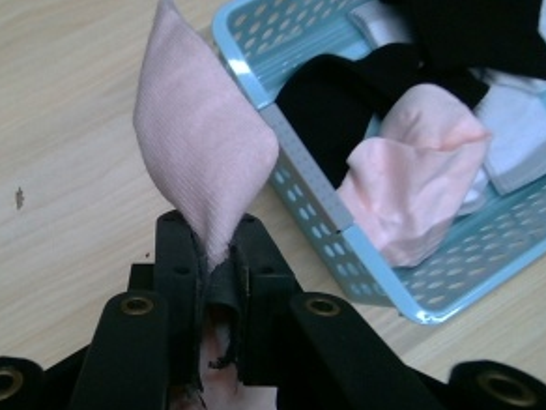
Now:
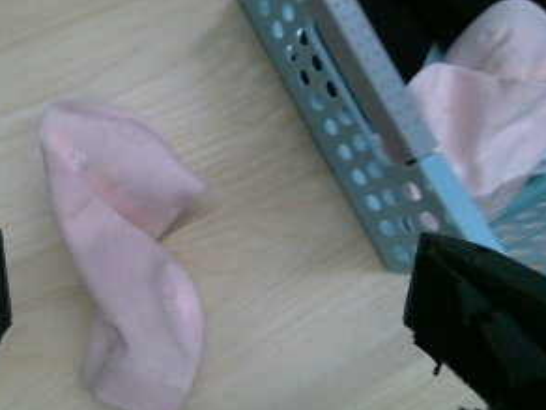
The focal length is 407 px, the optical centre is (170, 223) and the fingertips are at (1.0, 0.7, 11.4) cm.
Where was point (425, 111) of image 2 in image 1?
[364, 176]
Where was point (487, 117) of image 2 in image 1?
[411, 178]
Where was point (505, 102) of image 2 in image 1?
[422, 167]
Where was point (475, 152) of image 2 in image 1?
[407, 204]
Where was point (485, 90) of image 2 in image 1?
[407, 158]
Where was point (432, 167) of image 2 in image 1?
[351, 235]
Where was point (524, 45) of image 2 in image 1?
[432, 123]
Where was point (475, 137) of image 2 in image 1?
[406, 193]
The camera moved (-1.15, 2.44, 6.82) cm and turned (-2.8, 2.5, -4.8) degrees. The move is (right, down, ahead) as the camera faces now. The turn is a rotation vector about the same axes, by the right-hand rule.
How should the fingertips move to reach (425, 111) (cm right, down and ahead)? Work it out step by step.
Same point in image 1: (364, 176)
Lens distortion: small
Corrected for the turn = (364, 176) rotated by (2.8, -2.5, 4.8) degrees = (348, 172)
Shift in x = 348 - 425 = -77 px
Pixels from centre = 348 - 170 = 178 px
Depth = (focal length * move right - pixels from centre * move ahead) / shift = (407 * (-1.15) - 178 * 6.82) / (-77) = (-468.05 - 1213.96) / (-77) = -1682.01 / (-77) = 21.8 cm
Right of the camera = (x - centre x) * depth / focal length = (425 - 170) * 21.8 / 407 = 13.7 cm
Down from the camera = (y - centre y) * depth / focal length = (111 - 223) * 21.8 / 407 = -6.0 cm
From the fingertips = (right, down, depth) - fingertips = (13.7, -6.0, 21.8) - (1.0, 0.7, 11.4) = (12.7, -6.7, 10.4) cm
Between the fingers? no
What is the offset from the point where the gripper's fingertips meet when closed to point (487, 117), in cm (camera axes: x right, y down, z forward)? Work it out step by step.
Same point in image 1: (411, 178)
Lens distortion: small
Corrected for the turn = (411, 178) rotated by (2.8, -2.5, 4.8) degrees = (392, 178)
Shift in x = 392 - 487 = -95 px
Pixels from centre = 392 - 170 = 222 px
Depth = (focal length * move right - pixels from centre * move ahead) / shift = (407 * (-1.15) - 222 * 6.82) / (-95) = (-468.05 - 1514.04) / (-95) = -1982.09 / (-95) = 20.9 cm
Right of the camera: about 16.5 cm
Down from the camera: about -5.4 cm
From the fingertips = (right, down, depth) - fingertips = (16.5, -5.4, 20.9) - (1.0, 0.7, 11.4) = (15.5, -6.1, 9.5) cm
Between the fingers? no
